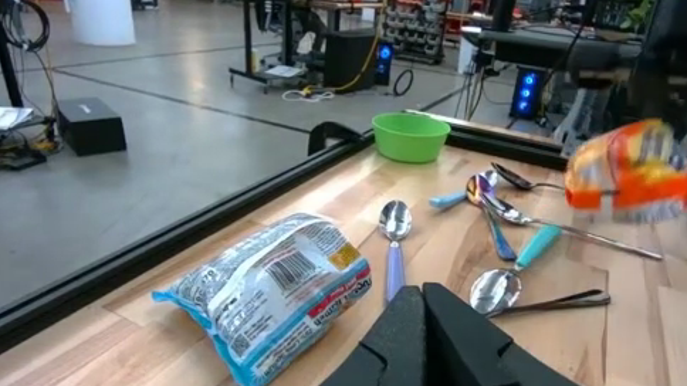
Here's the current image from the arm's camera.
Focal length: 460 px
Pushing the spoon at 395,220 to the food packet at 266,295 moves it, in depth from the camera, closer
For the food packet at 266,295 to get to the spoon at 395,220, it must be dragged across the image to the right.
